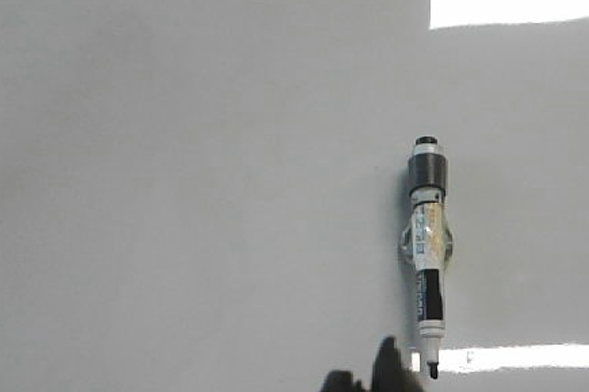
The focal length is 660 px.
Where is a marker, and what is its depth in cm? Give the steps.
Position in the image: (428, 242)
Edges: (426, 137), (426, 364)
Size in the image = 364 - 137 = 227 px
Actual size ~ 12.3 cm
Depth = focal length * actual size / size in the image = 660 * 12.3 / 227 = 35.8 cm
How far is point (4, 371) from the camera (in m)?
0.367
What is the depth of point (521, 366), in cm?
36.9
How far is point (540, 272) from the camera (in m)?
0.377
